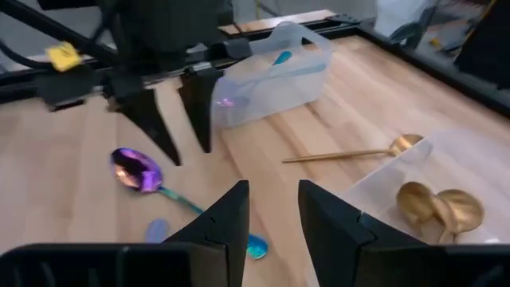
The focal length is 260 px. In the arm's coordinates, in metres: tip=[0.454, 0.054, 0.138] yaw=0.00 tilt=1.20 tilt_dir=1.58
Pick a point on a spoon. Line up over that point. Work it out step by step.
Spoon: at (466, 207)
Going straight down, the gripper lands: below the picture
Offset right in the picture ≈ 0.184 m
Offset up in the picture ≈ 0.071 m
Picture right, in the arm's axes = (cos(yaw), sin(yaw)) = (cos(0.00), sin(0.00)) = (1.000, 0.000)
Picture up, in the arm's axes = (-sin(yaw), cos(yaw)) = (0.000, 1.000)
Move = offset right × picture right + offset up × picture up = 0.184 × (1.000, 0.000) + 0.071 × (0.000, 1.000) = (0.184, 0.071) m
Target = tip + move = (0.454, 0.054) + (0.184, 0.071) = (0.638, 0.125) m
Distance to move = √(0.184² + 0.071²) = 0.197 m
Lined up before the move (within 0.02 m)? 0.197 ≥ 0.02, so no
